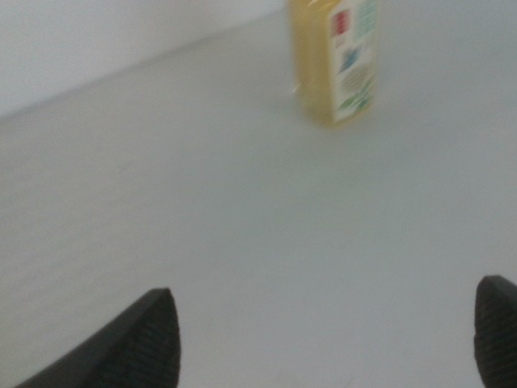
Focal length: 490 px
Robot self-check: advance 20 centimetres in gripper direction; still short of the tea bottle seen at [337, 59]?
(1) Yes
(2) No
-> (1) Yes
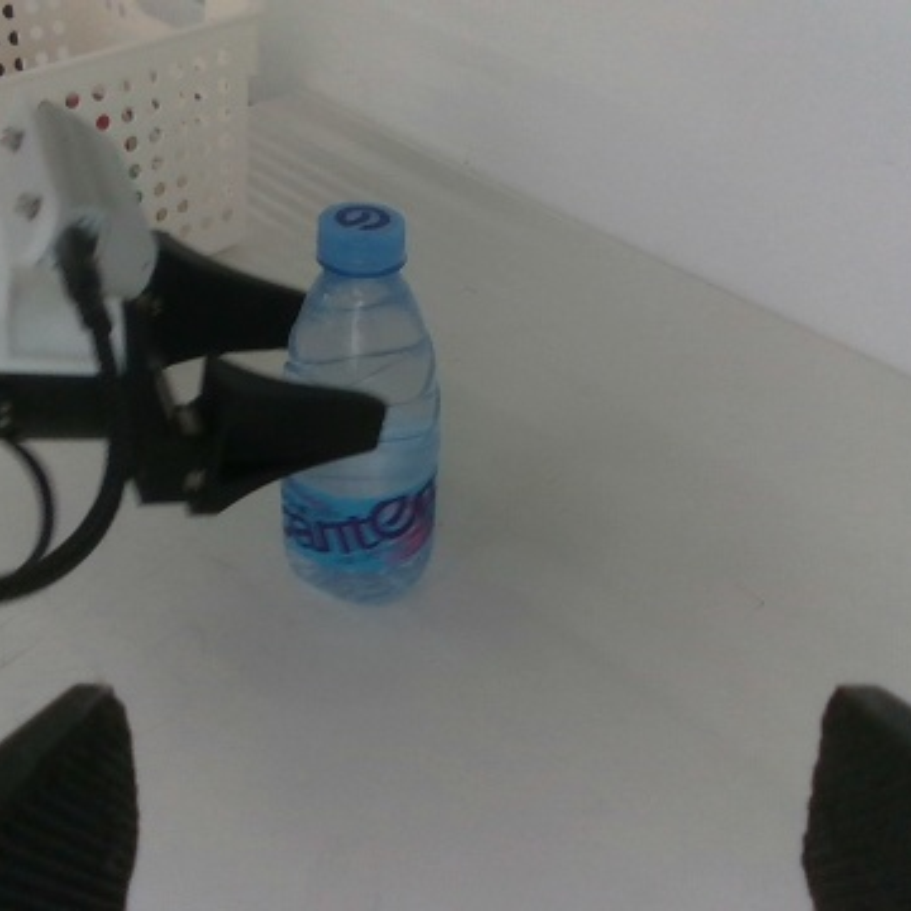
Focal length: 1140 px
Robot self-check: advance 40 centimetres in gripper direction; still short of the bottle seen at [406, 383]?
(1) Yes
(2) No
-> (2) No
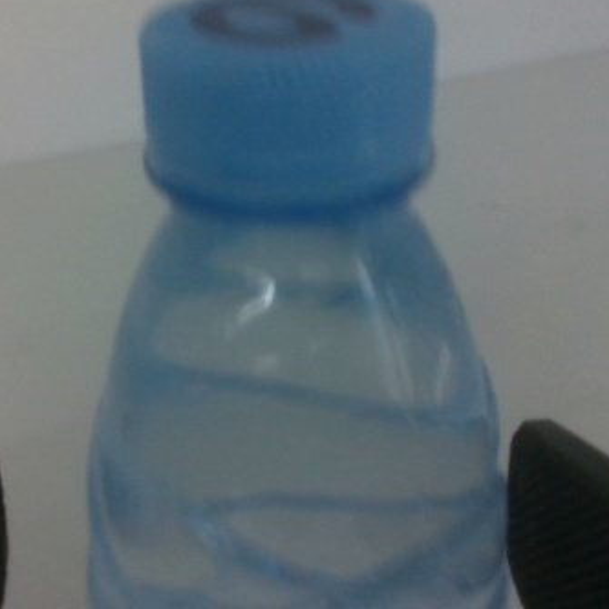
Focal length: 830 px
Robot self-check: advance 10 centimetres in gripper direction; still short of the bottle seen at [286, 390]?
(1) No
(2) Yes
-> (2) Yes
